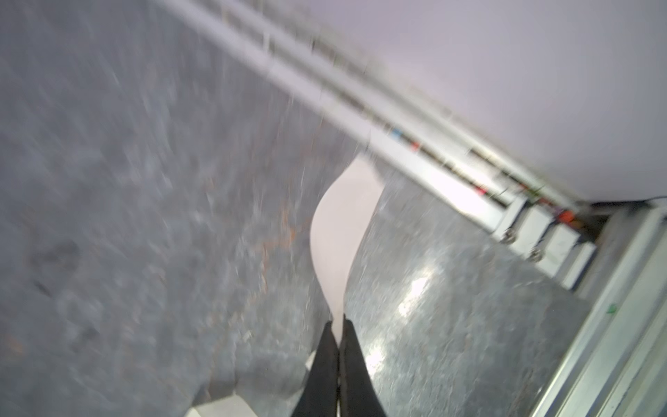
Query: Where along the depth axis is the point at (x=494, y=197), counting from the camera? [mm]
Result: Approximately 224 mm.
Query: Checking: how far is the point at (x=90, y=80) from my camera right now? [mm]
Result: Approximately 210 mm.
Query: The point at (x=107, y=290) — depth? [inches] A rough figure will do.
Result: Approximately 8 in.
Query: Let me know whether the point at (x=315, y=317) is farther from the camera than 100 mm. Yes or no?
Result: Yes.
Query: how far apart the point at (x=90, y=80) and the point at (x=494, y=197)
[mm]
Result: Approximately 385 mm.
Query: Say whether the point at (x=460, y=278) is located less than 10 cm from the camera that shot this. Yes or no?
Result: No.
